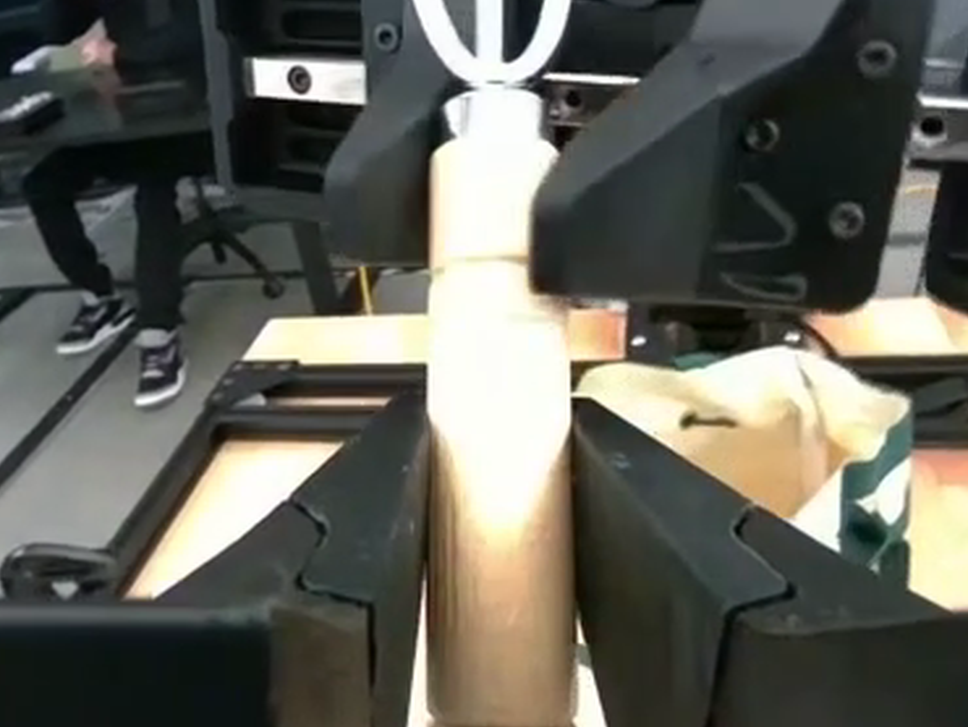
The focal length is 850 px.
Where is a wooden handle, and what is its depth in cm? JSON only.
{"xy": [498, 364], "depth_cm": 9.4}
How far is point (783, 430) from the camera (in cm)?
38.9
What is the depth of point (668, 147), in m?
0.10
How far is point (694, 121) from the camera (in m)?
0.10
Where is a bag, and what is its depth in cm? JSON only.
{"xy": [773, 417], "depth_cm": 39.0}
